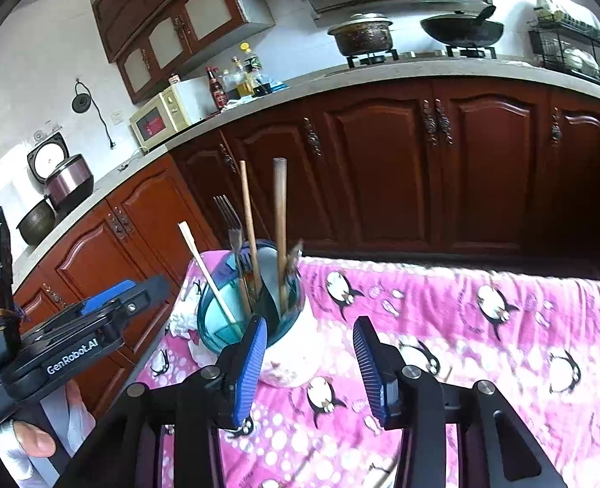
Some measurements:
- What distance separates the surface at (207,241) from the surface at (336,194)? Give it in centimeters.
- 83 centimeters
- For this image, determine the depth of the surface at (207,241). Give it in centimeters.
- 142 centimeters
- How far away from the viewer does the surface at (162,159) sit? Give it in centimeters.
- 112 centimeters
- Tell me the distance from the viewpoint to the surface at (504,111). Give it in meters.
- 0.50 meters
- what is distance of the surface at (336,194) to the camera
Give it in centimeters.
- 97 centimeters
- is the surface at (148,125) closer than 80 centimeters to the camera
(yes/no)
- no
